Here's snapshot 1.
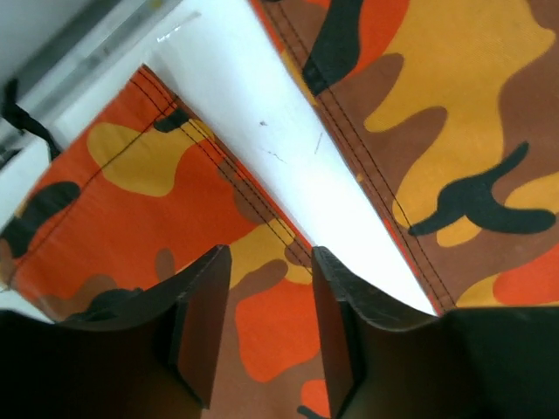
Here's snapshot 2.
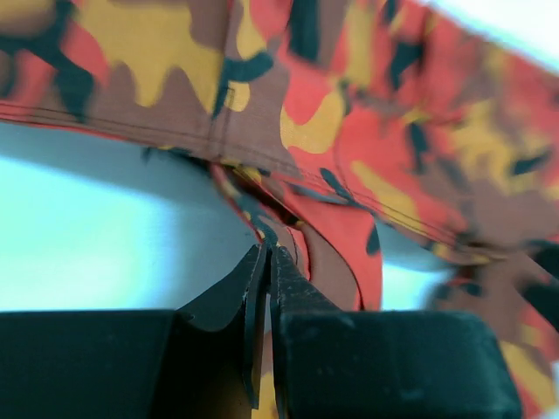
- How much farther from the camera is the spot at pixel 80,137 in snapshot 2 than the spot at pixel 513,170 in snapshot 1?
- 58 mm
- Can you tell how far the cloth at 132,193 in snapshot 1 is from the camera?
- Roughly 200 mm
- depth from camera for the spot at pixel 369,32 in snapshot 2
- Roughly 311 mm
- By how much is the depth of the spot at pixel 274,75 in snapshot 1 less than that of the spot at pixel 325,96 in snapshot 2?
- 103 mm
